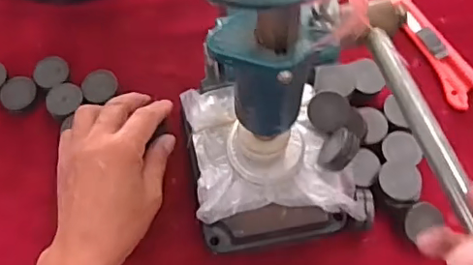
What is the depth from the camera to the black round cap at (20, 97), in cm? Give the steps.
Edge pixels: (0, 94), (37, 94)
Actual span across the line of sight ≈ 3.5 cm
Span in the image = 37 - 0 = 37 px
Focal length ≈ 550 px
Distance from the camera = focal length * actual span / span in the image = 550 * 3.5 / 37 = 52.0 cm
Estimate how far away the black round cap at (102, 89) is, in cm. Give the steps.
Edge pixels: (80, 86), (118, 86)
Actual span across the line of sight ≈ 3.5 cm
Span in the image = 118 - 80 = 38 px
Distance from the camera = focal length * actual span / span in the image = 550 * 3.5 / 38 = 50.7 cm
